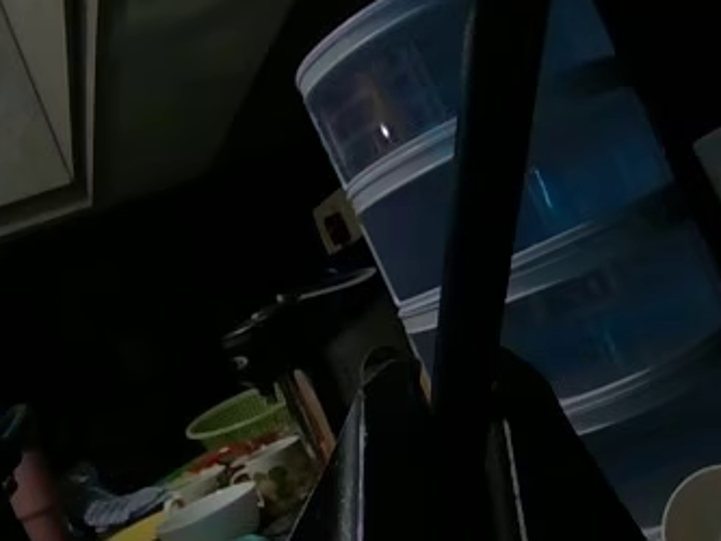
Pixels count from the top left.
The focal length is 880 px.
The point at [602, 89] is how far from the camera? Approximately 580 mm.
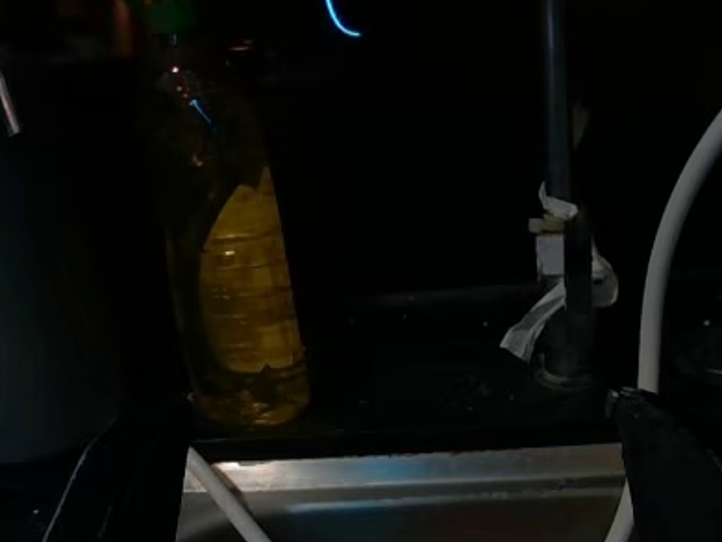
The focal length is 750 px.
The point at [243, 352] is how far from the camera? Approximately 469 mm.
